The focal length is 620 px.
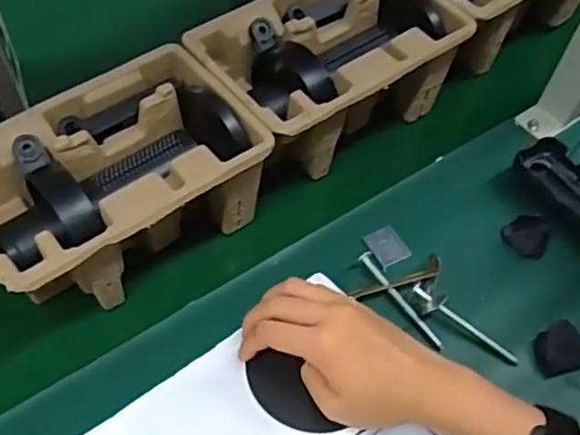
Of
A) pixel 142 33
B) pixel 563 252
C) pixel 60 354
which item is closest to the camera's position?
pixel 60 354

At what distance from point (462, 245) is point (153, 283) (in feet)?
0.888

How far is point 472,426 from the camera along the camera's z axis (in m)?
0.382

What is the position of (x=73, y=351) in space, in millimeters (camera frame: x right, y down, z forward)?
(-182, 113, 508)

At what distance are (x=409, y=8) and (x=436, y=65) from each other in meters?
0.062

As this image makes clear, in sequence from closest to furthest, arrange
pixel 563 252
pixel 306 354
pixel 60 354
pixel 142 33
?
pixel 306 354, pixel 60 354, pixel 563 252, pixel 142 33

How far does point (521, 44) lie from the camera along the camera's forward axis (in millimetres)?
766

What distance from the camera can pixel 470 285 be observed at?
0.529 metres

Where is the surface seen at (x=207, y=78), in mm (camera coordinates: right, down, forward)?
(-69, -114, 526)

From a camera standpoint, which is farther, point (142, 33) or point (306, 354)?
point (142, 33)

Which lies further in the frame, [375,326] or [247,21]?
[247,21]

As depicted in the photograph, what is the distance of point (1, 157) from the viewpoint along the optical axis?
0.474 m

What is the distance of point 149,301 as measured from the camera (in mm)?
533

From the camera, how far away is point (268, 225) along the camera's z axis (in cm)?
59.2

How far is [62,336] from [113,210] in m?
0.141

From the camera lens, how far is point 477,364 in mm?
500

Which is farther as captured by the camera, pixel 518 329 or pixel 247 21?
pixel 247 21

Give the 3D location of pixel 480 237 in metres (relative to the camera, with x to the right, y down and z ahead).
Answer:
(0.167, 0.019, 0.556)

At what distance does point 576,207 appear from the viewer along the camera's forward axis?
1.913ft

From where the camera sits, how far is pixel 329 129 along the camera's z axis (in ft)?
1.778

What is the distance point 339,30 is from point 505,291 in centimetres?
28.4

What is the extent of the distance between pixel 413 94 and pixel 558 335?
0.850 ft

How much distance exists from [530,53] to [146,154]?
1.617 feet
